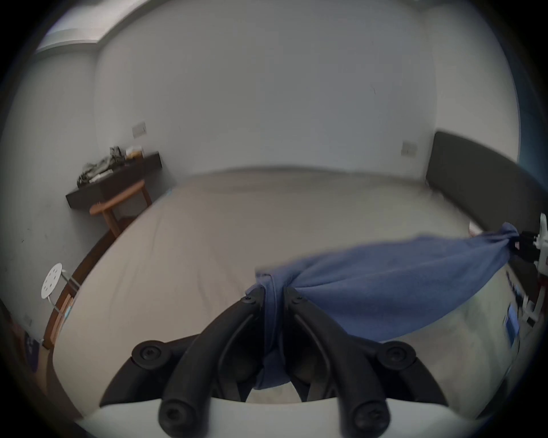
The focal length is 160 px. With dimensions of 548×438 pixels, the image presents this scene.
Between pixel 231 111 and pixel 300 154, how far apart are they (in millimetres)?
566

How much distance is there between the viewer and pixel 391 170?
3.436 feet

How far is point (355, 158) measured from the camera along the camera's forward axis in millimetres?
1037

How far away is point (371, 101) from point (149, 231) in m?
1.462

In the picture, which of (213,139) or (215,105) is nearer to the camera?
(215,105)

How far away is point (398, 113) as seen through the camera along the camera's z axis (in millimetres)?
779

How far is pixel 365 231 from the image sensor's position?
0.443 metres

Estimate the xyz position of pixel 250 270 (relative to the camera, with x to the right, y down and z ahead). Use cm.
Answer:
(-5.7, 12.0, 36.8)

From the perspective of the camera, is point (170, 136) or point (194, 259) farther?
point (170, 136)

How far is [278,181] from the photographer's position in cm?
80.1

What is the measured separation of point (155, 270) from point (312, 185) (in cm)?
70.2

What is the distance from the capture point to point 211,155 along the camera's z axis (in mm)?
1074

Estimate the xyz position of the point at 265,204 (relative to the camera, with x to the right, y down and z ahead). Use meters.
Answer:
(-0.035, -0.057, 0.617)

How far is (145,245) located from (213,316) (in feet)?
1.313

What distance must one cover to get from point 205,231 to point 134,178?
86.0 cm

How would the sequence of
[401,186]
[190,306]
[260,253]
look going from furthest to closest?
[401,186], [260,253], [190,306]

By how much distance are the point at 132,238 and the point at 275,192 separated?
647 mm

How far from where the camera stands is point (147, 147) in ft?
3.305

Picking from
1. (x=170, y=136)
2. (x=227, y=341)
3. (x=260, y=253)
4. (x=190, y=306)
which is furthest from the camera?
(x=170, y=136)

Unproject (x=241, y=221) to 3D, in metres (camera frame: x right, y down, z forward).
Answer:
(-0.111, 0.005, 0.538)

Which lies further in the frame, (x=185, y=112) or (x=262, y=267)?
(x=185, y=112)

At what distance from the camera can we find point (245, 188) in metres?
0.762

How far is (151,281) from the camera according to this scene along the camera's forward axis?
0.334 meters
